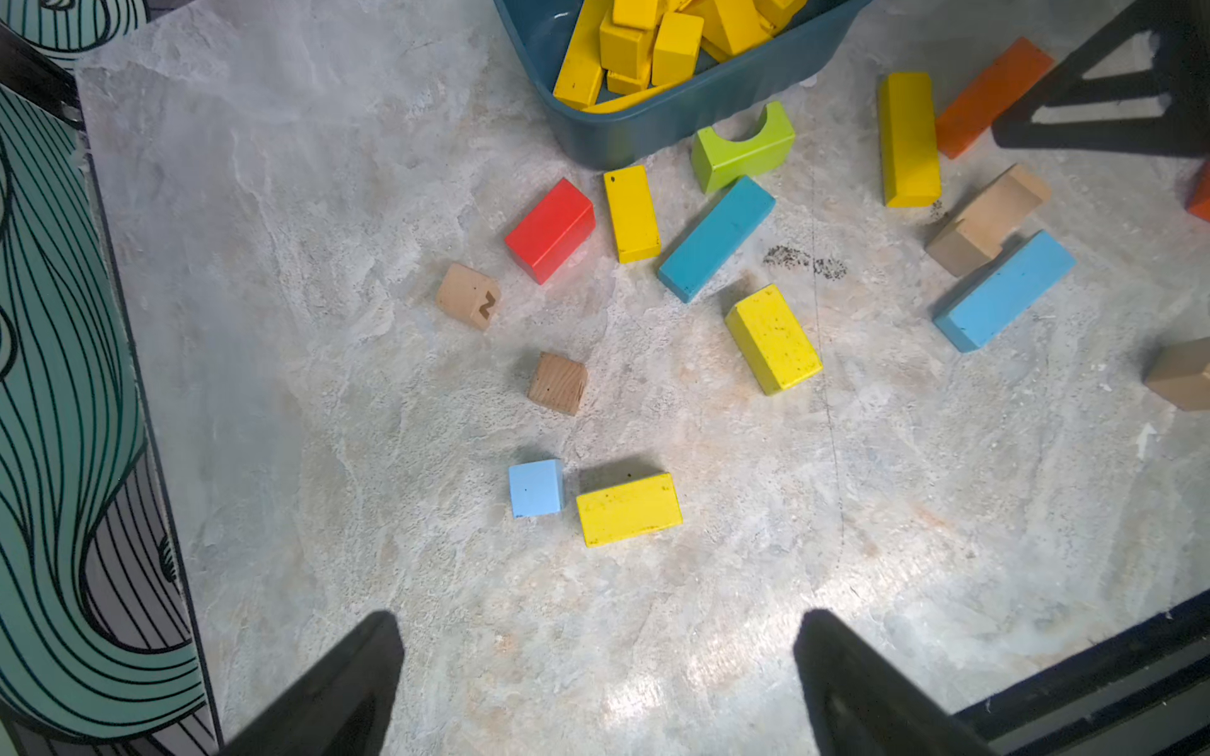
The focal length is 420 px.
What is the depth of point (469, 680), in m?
0.266
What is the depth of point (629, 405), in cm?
28.8
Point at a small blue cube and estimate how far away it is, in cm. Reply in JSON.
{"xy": [535, 481], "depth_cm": 25.4}
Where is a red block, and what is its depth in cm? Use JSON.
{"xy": [552, 232], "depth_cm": 28.0}
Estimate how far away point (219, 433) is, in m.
0.304
